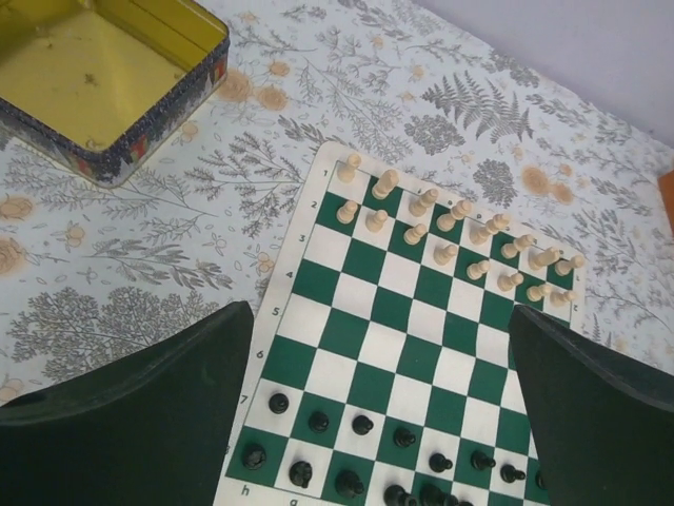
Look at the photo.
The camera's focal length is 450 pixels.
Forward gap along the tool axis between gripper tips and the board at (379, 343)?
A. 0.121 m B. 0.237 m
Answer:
A. 0.121 m
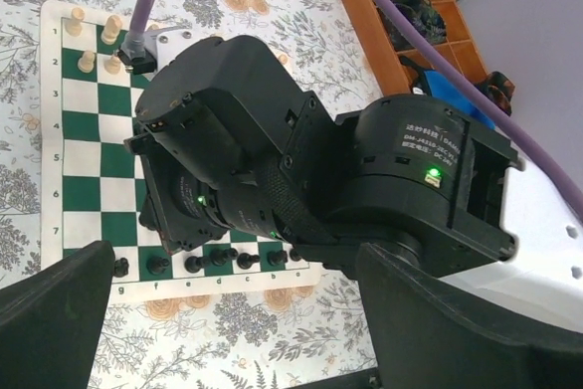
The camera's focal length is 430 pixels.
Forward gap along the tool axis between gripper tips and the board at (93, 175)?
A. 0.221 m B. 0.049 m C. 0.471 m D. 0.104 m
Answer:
A. 0.221 m
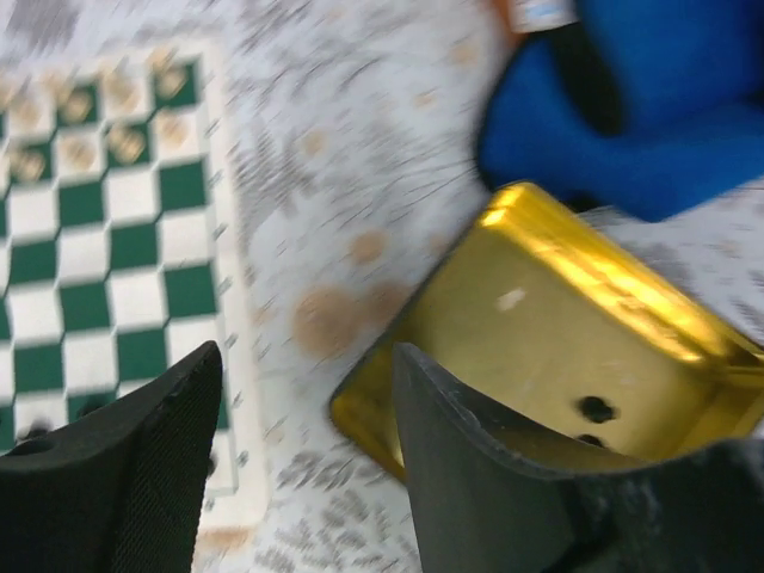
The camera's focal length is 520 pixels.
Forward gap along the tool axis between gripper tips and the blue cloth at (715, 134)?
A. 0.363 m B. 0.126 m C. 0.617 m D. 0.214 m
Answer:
B. 0.126 m
